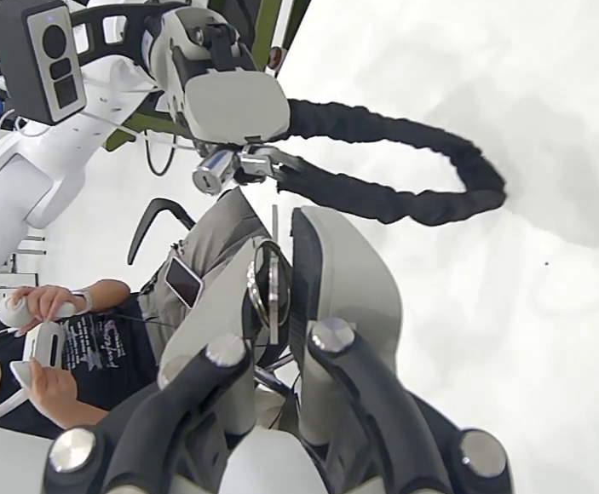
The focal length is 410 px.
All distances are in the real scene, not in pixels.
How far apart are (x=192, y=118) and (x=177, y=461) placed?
0.188m

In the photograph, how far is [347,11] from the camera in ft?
1.867

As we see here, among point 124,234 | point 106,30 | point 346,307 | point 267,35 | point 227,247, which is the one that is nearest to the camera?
point 346,307

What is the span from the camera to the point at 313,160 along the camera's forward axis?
2.016ft

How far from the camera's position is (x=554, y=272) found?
0.359 metres

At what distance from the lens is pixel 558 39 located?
360 mm

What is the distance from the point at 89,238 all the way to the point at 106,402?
3269 mm

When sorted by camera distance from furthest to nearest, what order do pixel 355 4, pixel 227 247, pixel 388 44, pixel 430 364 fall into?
pixel 227 247 → pixel 355 4 → pixel 388 44 → pixel 430 364

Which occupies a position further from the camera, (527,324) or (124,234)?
(124,234)

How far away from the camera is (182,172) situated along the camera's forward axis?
2.415 m

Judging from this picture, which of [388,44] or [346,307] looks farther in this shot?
[388,44]

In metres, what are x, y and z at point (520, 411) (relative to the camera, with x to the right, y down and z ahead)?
(0.203, 0.154, 0.375)

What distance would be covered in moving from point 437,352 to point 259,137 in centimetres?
33.1

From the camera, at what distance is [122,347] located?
2.843 ft

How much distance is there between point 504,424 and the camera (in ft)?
1.262

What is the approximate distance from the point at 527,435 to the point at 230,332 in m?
0.385

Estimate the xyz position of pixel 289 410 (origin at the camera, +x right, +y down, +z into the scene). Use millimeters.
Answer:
(-34, 430, 1068)

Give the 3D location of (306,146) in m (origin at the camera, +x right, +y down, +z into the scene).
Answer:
(0.006, -0.155, 0.628)

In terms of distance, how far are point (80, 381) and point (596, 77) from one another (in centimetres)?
91.4

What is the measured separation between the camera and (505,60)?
397 mm

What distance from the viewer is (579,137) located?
0.346 metres

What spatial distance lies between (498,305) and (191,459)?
0.387m

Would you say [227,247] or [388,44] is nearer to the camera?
[388,44]
